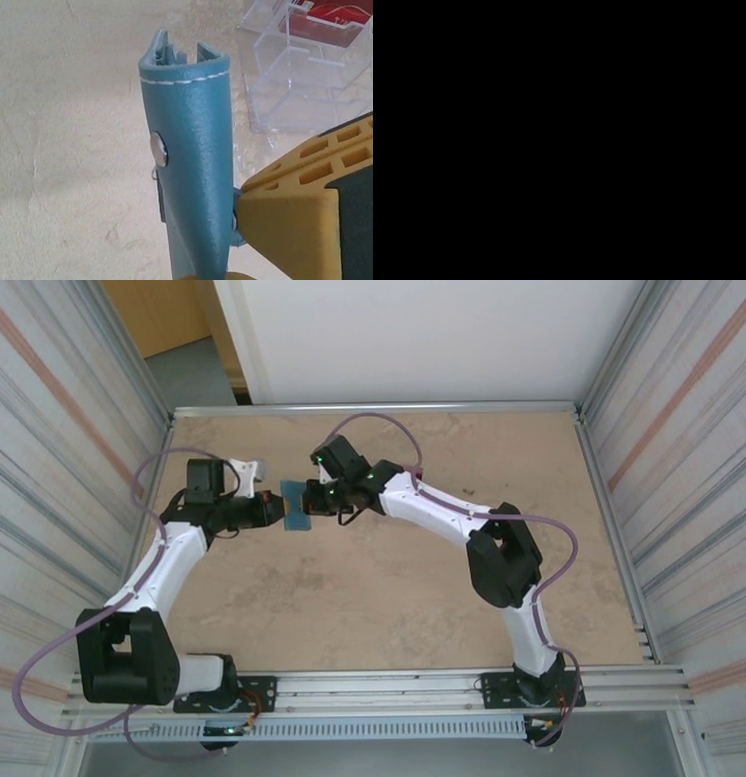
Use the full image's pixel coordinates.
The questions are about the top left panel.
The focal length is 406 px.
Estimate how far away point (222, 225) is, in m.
0.076
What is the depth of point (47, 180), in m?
0.233
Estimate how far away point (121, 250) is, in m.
0.247
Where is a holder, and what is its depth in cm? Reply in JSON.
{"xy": [193, 161], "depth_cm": 7.1}
